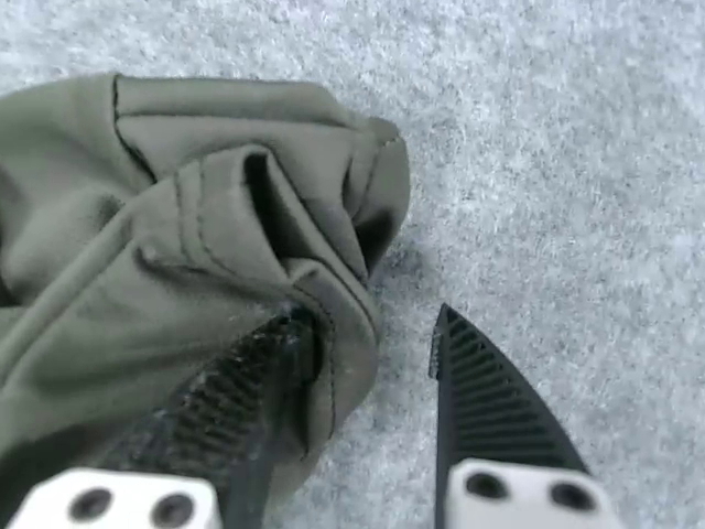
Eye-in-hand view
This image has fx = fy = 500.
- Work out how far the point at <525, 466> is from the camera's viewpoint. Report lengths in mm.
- 82 mm
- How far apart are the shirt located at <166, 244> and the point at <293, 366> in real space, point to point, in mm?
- 45 mm
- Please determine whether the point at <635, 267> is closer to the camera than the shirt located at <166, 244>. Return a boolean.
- false
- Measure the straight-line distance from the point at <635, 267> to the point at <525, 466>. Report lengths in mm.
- 110 mm
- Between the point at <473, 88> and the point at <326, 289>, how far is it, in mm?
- 82 mm
